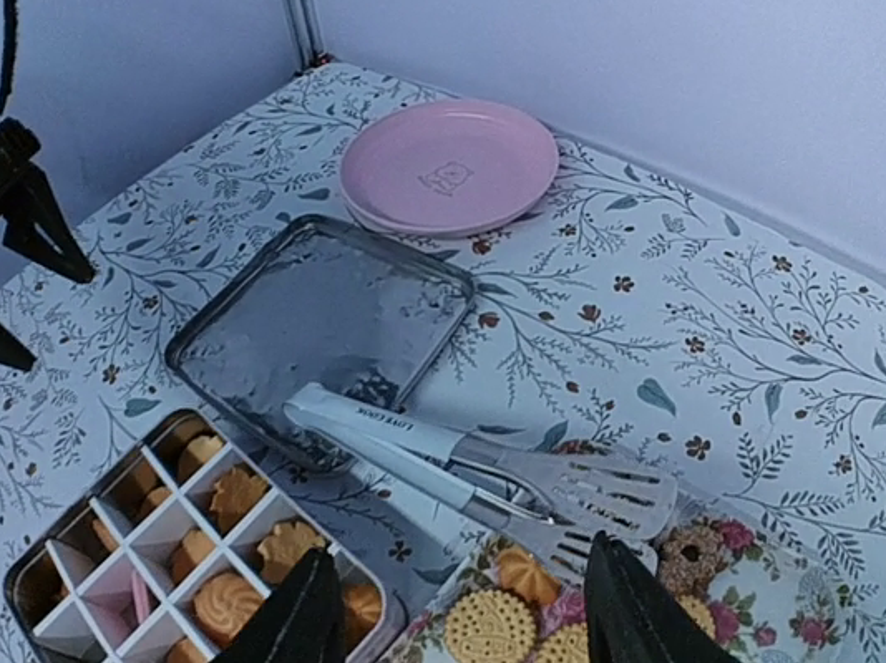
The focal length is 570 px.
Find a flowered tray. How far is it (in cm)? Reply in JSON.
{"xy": [777, 609], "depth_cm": 24.7}
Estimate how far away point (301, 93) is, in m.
0.662
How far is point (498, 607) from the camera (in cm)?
26.1
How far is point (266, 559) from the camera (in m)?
0.264
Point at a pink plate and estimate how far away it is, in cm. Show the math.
Pixel: (448, 168)
Opposite edges: (342, 168), (556, 168)
Apparent span = 556 - 342 = 214 px
Actual span ≈ 19.5 cm
Depth = focal length · actual span / apparent span = 570 · 19.5 / 214 = 51.9 cm
